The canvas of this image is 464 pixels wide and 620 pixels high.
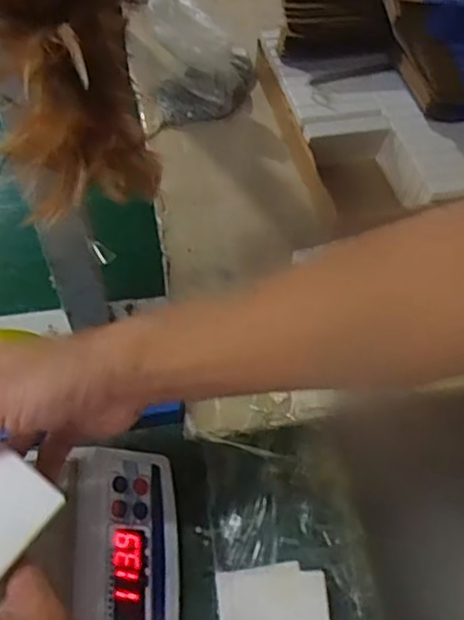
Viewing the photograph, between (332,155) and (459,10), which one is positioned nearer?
(459,10)

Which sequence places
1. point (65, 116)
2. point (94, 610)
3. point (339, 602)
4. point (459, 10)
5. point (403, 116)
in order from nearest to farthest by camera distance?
point (65, 116) < point (94, 610) < point (339, 602) < point (459, 10) < point (403, 116)

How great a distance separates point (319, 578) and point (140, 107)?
0.66m

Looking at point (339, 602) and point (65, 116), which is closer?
point (65, 116)

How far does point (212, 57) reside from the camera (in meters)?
0.85

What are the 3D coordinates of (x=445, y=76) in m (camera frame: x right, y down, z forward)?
(0.269, -0.294, 0.750)

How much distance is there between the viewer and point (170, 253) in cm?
73.6

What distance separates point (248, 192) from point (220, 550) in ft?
1.43

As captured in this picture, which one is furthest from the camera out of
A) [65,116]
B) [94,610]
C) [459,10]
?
[459,10]

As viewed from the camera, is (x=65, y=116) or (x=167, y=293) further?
(x=167, y=293)

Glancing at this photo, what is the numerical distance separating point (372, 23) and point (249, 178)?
27.6 centimetres

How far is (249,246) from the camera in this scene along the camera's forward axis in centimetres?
75.2

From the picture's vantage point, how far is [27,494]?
1.236 ft

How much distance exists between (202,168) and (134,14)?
38.5 cm

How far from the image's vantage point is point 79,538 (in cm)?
51.1

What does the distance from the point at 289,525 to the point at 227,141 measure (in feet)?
1.67

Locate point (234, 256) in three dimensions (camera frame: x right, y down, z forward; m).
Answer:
(0.003, -0.065, 0.741)

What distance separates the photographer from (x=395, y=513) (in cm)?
59.9

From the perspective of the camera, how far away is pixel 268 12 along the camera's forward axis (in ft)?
3.42

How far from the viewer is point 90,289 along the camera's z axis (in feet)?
1.94

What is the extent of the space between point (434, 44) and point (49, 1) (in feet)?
1.89

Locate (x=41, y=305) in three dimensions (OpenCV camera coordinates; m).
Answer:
(-0.212, -0.006, 0.697)

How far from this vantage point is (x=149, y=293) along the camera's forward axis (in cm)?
70.8
